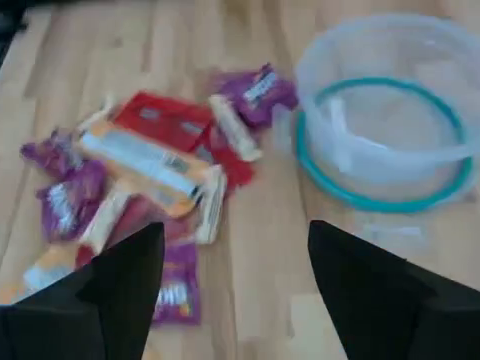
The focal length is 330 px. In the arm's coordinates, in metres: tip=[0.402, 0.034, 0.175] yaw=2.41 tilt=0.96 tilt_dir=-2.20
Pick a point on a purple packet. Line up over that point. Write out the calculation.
Purple packet: at (178, 309)
Where the gripper would land: (252, 327)
Offset right in the picture ≈ -0.058 m
Offset up in the picture ≈ 0.012 m
Picture right, in the arm's axes = (cos(yaw), sin(yaw)) = (cos(2.41), sin(2.41)) = (-0.744, 0.668)
Picture up, in the arm's axes = (-sin(yaw), cos(yaw)) = (-0.668, -0.744)
Move = offset right × picture right + offset up × picture up = -0.058 × (-0.744, 0.668) + 0.012 × (-0.668, -0.744) = (0.035, -0.048) m
New position = tip + move = (0.402, 0.034) + (0.035, -0.048) = (0.437, -0.014) m
Distance to move = √(0.035² + (-0.048)²) = 0.059 m
Lined up to begin with (within 0.02 m)? 0.059 ≥ 0.02, so no
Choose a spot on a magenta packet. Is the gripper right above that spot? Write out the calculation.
Magenta packet: at (256, 90)
Where the gripper would land: (252, 327)
Offset right in the picture ≈ 0.020 m
Offset up in the picture ≈ 0.229 m
Picture right, in the arm's axes = (cos(yaw), sin(yaw)) = (cos(2.41), sin(2.41)) = (-0.744, 0.668)
Picture up, in the arm's axes = (-sin(yaw), cos(yaw)) = (-0.668, -0.744)
Move = offset right × picture right + offset up × picture up = 0.020 × (-0.744, 0.668) + 0.229 × (-0.668, -0.744) = (-0.168, -0.157) m
New position = tip + move = (0.402, 0.034) + (-0.168, -0.157) = (0.234, -0.123) m
Distance to move = √((-0.168)² + (-0.157)²) = 0.230 m
Lined up (within 0.02 m)? 0.230 ≥ 0.02, so no
